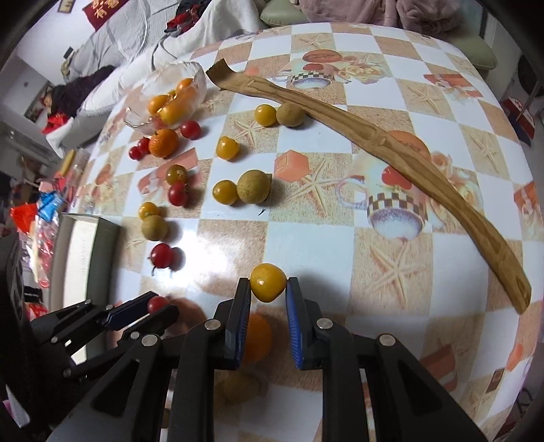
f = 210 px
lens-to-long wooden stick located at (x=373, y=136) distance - 145 millimeters
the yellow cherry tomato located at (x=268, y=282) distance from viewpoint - 113 millimeters
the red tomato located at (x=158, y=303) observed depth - 150 millimeters
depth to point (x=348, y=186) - 151 millimeters
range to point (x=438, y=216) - 123 millimeters
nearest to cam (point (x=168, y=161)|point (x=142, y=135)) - Point (x=168, y=161)
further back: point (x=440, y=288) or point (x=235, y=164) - Point (x=235, y=164)
